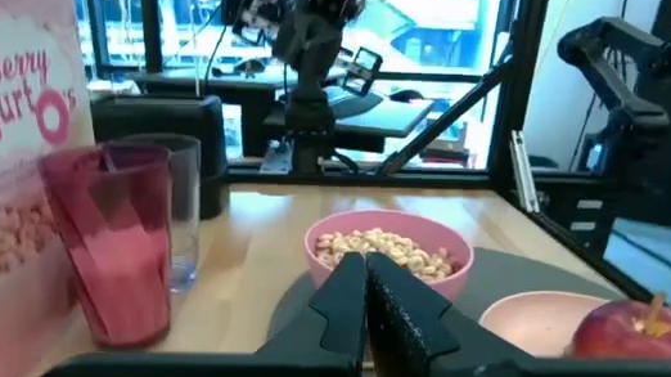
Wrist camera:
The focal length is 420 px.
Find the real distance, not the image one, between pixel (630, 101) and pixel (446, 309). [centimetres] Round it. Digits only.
87
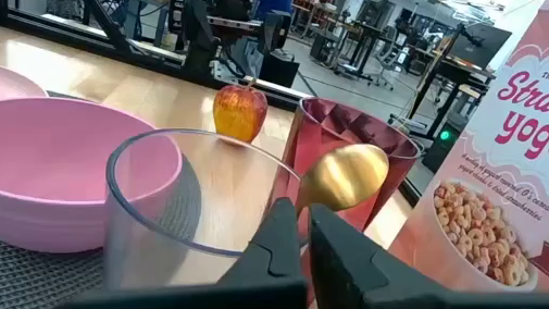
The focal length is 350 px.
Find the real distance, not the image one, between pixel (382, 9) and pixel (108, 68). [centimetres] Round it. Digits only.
482
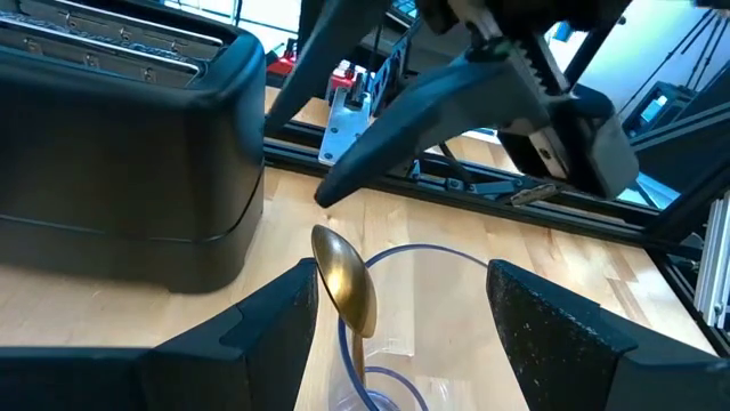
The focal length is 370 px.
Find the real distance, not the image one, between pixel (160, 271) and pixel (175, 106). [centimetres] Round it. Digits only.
13
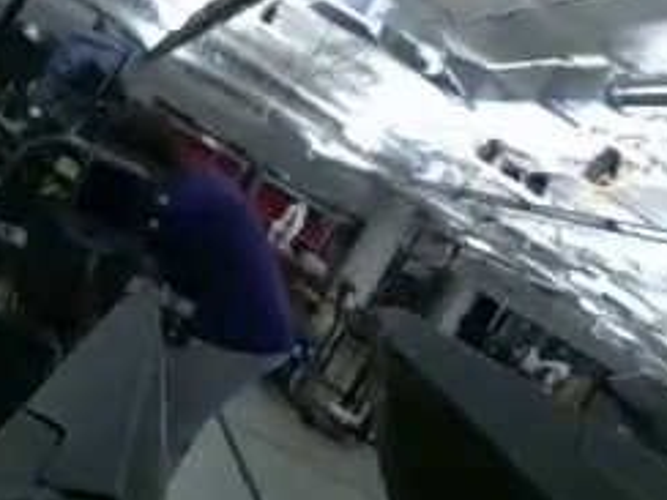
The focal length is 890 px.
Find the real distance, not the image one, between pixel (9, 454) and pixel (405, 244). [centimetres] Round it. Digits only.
554
